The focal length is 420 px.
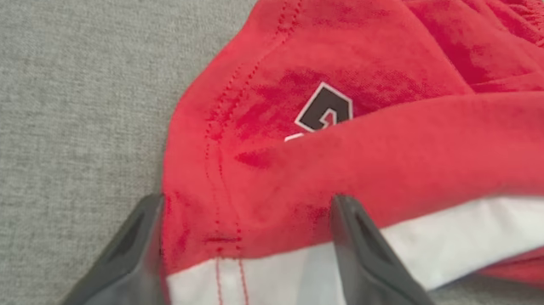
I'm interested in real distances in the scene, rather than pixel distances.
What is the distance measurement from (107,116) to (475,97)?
117mm

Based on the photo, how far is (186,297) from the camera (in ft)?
0.32

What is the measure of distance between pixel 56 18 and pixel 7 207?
0.263 ft

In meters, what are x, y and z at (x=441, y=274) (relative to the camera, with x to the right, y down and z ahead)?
(0.047, 0.034, 0.117)

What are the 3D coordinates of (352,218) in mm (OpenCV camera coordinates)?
(18, 15, 95)

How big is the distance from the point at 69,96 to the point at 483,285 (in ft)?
0.50

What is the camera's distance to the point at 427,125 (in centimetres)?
12.9

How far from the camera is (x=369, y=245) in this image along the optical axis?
9.0cm

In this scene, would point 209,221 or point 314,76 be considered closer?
point 209,221

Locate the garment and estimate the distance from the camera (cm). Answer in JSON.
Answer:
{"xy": [415, 114], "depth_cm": 13.0}

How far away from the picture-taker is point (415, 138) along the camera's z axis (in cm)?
12.6

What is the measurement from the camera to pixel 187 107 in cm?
13.6

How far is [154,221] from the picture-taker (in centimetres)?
8.9

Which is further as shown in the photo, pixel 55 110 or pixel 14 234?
pixel 55 110

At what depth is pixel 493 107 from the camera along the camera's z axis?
13.9cm

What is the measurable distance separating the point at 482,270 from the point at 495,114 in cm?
5.0

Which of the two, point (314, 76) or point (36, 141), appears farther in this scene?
point (314, 76)

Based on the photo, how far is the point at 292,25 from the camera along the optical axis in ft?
0.52
